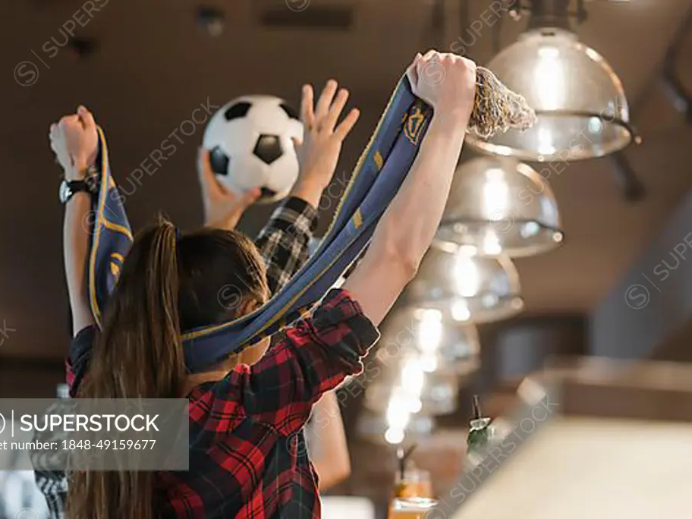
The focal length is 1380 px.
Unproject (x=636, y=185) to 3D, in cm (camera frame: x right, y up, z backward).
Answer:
(177, 45, -838)

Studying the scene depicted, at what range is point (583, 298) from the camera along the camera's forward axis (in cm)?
1245

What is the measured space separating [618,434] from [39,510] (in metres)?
11.3

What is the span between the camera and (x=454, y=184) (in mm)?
4709

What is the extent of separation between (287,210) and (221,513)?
972 millimetres

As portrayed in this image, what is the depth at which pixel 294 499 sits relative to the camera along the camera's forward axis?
2.25 meters

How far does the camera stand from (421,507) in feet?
9.53

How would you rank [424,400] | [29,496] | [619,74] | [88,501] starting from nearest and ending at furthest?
[88,501], [619,74], [424,400], [29,496]

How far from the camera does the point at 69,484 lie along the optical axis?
2370mm

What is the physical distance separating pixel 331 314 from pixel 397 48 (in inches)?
171

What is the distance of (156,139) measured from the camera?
7.64 meters

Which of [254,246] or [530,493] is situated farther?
[254,246]

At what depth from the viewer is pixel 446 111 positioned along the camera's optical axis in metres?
2.36

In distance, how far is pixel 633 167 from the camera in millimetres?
8505

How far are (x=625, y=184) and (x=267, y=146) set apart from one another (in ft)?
15.7

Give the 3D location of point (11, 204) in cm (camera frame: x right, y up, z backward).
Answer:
(-215, 35, -887)

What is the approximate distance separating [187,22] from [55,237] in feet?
12.8

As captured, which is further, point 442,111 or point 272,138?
point 272,138

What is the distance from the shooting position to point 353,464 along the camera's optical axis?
1603 cm

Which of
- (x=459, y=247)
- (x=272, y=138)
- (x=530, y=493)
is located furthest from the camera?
(x=459, y=247)

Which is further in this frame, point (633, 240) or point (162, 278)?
point (633, 240)

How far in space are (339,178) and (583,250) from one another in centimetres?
323

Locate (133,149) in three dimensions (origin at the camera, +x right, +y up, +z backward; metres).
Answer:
(-1.20, 0.62, -7.78)
